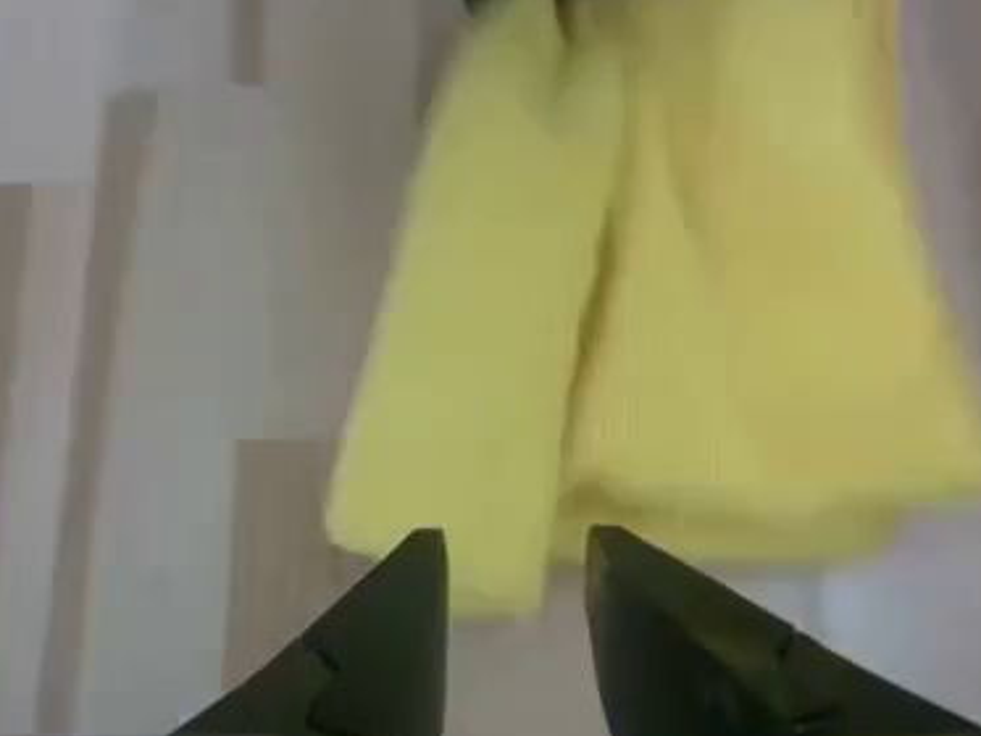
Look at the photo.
Prompt: How far forward must the end effector still travel before its fingertips draw level with the yellow cloth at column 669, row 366? Write numbers in words.
Response: Eight centimetres.

Prompt: Tell me the sideways offset of the yellow cloth relative to the end effector. Write numbers in words.
Response: Right: four centimetres.

